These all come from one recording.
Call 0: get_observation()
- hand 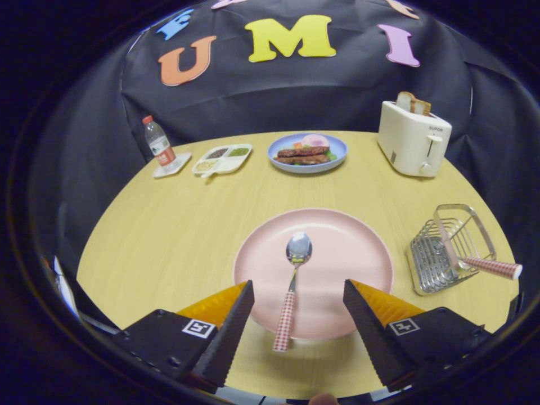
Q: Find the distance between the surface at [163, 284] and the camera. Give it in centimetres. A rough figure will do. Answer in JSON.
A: {"estimate_cm": 23}
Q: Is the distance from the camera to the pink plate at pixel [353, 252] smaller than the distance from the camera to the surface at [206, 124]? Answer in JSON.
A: {"estimate": true}
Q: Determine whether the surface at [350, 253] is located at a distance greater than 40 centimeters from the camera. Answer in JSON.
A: {"estimate": false}
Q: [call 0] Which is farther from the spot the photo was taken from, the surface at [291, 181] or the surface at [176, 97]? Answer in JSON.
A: {"estimate": "surface at [176, 97]"}
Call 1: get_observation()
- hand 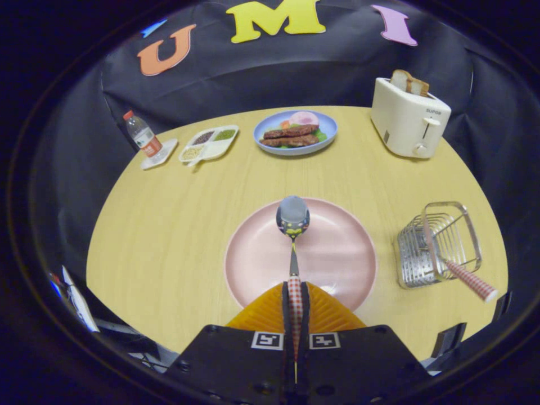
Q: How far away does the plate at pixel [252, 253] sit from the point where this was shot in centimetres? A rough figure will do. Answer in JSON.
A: {"estimate_cm": 25}
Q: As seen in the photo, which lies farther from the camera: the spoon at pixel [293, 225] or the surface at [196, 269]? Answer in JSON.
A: {"estimate": "surface at [196, 269]"}
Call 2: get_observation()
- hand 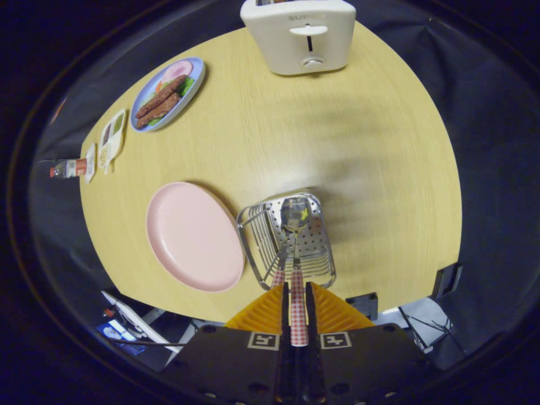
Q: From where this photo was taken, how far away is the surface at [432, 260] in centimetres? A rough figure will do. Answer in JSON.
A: {"estimate_cm": 20}
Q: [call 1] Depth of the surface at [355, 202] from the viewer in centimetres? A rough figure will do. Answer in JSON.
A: {"estimate_cm": 27}
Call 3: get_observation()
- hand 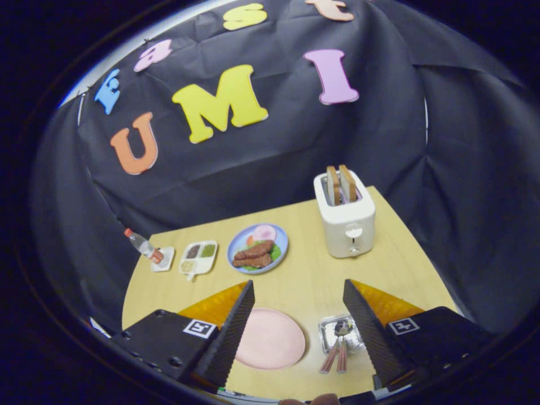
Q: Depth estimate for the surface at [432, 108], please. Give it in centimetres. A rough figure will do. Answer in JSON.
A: {"estimate_cm": 41}
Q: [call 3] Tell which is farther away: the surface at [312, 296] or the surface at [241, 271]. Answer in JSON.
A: {"estimate": "surface at [241, 271]"}
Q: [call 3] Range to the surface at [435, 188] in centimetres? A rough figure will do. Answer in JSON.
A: {"estimate_cm": 58}
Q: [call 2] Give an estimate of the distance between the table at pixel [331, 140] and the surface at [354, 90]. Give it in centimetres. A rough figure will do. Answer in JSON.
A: {"estimate_cm": 11}
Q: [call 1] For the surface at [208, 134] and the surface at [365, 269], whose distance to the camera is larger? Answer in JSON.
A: {"estimate": "surface at [208, 134]"}
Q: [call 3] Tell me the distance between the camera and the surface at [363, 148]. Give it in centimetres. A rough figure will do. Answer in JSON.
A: {"estimate_cm": 65}
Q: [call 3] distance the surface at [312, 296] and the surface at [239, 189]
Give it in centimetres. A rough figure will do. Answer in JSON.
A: {"estimate_cm": 56}
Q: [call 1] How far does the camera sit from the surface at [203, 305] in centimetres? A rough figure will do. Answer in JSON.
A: {"estimate_cm": 21}
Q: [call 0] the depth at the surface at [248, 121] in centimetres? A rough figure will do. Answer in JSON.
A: {"estimate_cm": 68}
